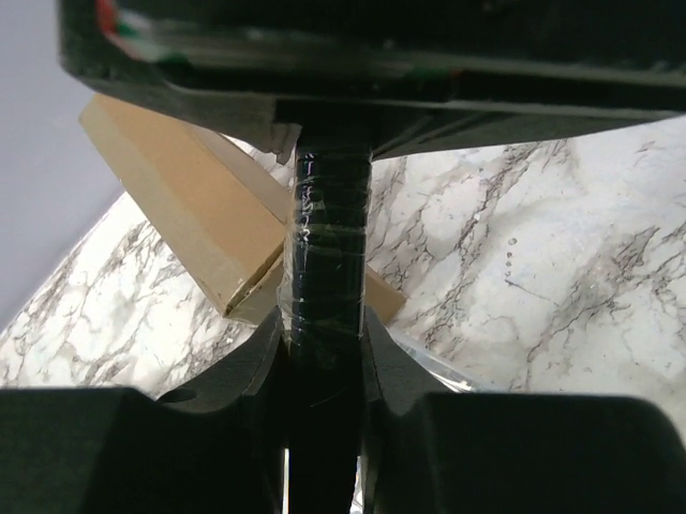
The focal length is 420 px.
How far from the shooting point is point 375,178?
0.426 metres

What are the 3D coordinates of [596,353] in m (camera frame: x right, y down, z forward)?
(0.181, 0.067, 0.302)

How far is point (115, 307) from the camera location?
544 millimetres

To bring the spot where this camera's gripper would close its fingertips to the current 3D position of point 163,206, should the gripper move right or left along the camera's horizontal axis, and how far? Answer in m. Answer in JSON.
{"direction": "left", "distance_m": 0.112}

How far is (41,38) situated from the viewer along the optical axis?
44.1cm

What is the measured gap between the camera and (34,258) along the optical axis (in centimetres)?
61.5

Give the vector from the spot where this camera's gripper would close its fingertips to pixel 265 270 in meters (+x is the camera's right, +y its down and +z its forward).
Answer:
(-0.037, -0.014, 0.075)

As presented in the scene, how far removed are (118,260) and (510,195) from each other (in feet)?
1.644

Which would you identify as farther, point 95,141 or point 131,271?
point 131,271

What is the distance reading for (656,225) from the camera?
0.309 metres

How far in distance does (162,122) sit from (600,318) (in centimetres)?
35.0

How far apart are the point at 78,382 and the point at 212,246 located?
0.428 m

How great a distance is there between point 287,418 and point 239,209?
0.522 ft

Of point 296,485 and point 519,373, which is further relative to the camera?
point 519,373

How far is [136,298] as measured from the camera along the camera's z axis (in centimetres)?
53.0

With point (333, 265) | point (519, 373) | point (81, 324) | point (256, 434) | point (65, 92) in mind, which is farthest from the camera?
point (81, 324)

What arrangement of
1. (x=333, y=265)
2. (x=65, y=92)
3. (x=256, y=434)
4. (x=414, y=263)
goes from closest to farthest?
1. (x=256, y=434)
2. (x=333, y=265)
3. (x=414, y=263)
4. (x=65, y=92)

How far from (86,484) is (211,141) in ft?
0.997

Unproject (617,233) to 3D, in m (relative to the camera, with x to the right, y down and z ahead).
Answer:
(0.207, -0.022, 0.318)

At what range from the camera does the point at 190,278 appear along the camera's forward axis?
0.499 meters

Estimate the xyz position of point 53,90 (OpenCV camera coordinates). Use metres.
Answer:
(-0.340, -0.199, 0.481)

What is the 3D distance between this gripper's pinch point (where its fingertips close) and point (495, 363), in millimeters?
227

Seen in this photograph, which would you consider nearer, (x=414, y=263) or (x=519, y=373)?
(x=519, y=373)

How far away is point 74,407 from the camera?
33mm

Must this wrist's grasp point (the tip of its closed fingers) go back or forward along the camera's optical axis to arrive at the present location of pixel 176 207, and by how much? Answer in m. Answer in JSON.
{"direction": "forward", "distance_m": 0.116}

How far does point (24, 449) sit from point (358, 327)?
2.98 inches

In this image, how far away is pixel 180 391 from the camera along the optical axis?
75 millimetres
